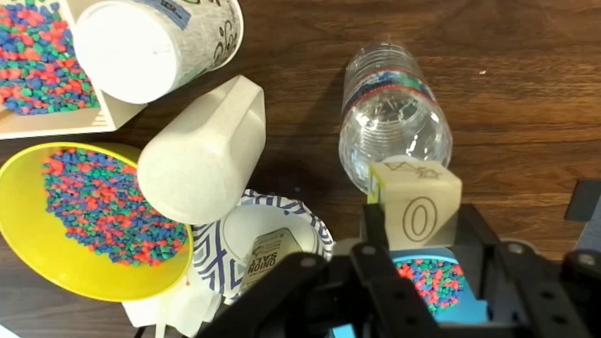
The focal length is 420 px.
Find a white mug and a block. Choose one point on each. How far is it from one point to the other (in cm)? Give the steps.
White mug: at (203, 153), depth ≈ 29.4 cm
Block: at (419, 207), depth ≈ 15.8 cm
Offset in the image plane ≈ 13.2 cm
Depth offset = 29.4 − 15.8 = 13.6 cm
Straight-line distance = √(offset in the image plane² + depth offset²) = √(13.2² + 13.6²) = 19.0 cm
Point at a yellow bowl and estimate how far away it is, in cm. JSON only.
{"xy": [93, 222], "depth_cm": 42.7}
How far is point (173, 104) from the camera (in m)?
0.386
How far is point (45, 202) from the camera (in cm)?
40.3
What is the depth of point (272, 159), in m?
0.411
